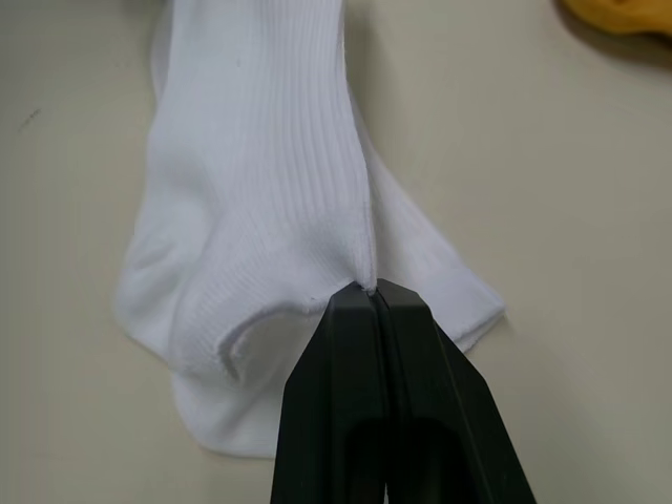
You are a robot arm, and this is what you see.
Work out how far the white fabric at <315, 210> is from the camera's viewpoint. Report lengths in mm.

112 mm

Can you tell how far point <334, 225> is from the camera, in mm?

108 mm

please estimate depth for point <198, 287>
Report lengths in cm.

11.1 cm

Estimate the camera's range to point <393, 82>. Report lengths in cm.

16.4 cm

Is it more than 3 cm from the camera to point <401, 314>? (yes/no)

yes

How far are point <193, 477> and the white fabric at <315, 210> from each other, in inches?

3.0 in

